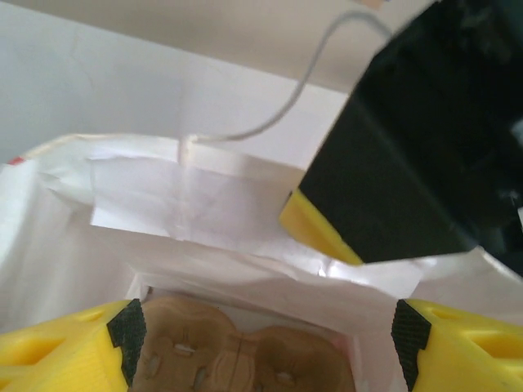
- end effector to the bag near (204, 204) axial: 0.060 m
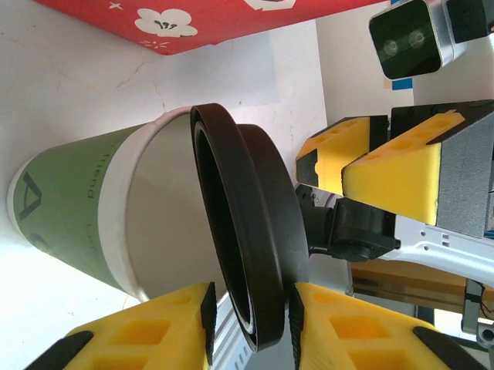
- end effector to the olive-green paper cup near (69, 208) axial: 0.023 m
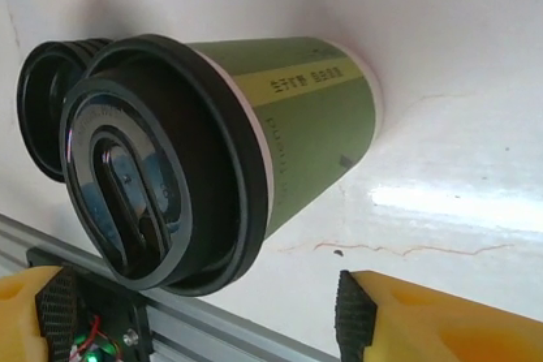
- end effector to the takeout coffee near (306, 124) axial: 0.081 m
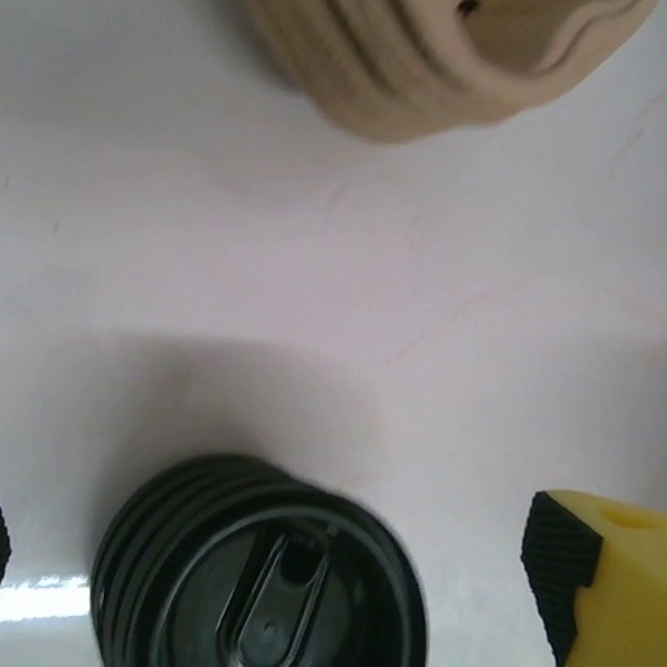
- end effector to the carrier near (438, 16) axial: 0.098 m
